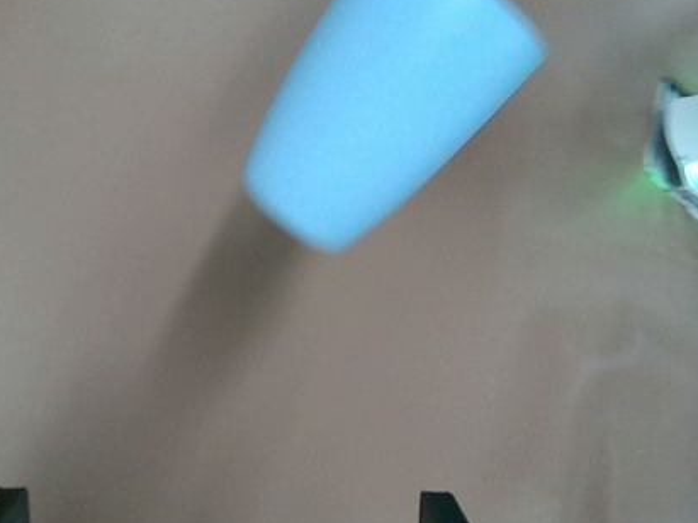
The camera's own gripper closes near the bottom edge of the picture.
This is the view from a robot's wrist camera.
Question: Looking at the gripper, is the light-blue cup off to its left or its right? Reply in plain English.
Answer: Right, I think.

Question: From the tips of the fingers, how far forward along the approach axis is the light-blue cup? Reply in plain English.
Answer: 8.5 centimetres or so.

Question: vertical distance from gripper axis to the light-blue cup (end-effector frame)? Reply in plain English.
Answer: That's 12.9 centimetres up, gripper frame.

